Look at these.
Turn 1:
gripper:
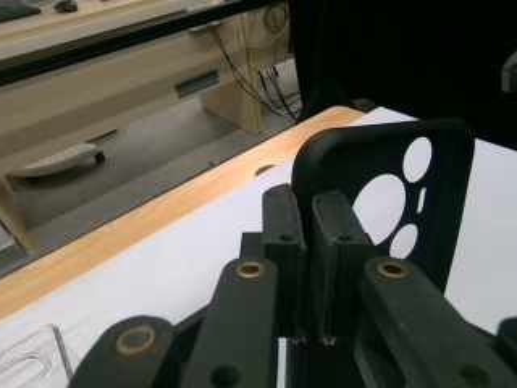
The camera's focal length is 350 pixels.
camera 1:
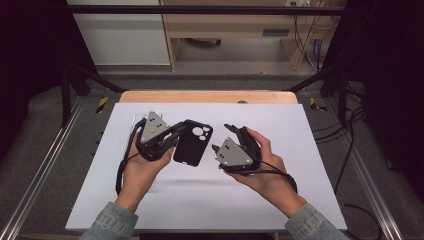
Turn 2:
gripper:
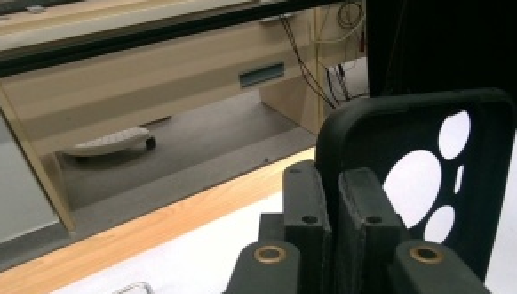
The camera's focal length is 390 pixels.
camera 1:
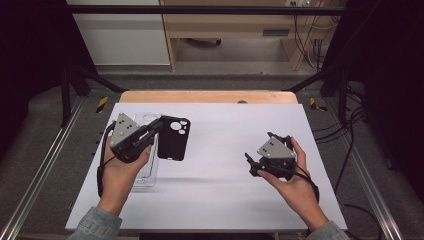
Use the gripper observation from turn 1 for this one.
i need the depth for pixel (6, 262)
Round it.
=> Relative to the camera, pixel (6, 262) sits at a depth of 4 feet.
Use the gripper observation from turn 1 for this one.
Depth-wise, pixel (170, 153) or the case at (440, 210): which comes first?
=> Between pixel (170, 153) and the case at (440, 210), the one more in the foreground is the case at (440, 210).
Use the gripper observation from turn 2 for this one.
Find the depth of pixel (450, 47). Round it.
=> Pixel (450, 47) has a depth from the camera of 5 feet.
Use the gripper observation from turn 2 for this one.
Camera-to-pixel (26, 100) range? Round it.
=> From the lens, pixel (26, 100) is about 4 feet away.
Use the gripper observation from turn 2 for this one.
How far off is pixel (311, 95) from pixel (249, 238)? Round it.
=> Measured point to point, pixel (249, 238) and pixel (311, 95) are 5 feet apart.
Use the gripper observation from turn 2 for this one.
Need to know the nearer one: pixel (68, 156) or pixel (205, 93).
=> Comparing how far pixel (68, 156) and pixel (205, 93) are from the camera, the nearer is pixel (205, 93).
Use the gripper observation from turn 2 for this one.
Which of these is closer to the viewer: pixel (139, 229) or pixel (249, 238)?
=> Weighing pixel (139, 229) against pixel (249, 238) for camera distance, the nearer is pixel (249, 238).
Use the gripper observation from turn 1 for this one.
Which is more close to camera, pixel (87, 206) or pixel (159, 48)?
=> Of the two, pixel (87, 206) and pixel (159, 48), the one nearest the camera is pixel (159, 48).
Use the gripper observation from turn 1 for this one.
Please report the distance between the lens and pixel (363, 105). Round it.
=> Pixel (363, 105) is at a depth of 5 feet.
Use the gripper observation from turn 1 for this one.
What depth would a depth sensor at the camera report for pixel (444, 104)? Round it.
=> The scene depth at pixel (444, 104) is 4 feet.
